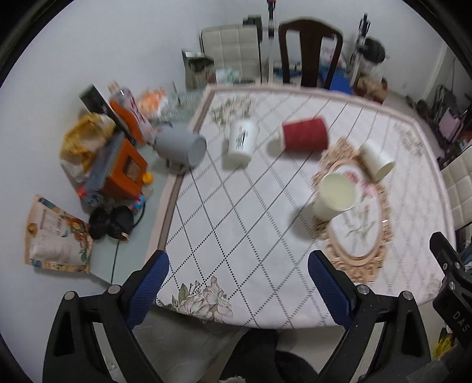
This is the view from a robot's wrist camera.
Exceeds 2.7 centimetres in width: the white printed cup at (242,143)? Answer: Yes.
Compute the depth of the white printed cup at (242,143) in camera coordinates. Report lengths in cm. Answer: 37.7 centimetres.
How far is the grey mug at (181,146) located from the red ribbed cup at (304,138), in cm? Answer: 26.9 centimetres.
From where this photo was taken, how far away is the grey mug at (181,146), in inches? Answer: 14.7 inches.
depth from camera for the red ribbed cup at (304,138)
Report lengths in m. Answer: 0.363 metres.
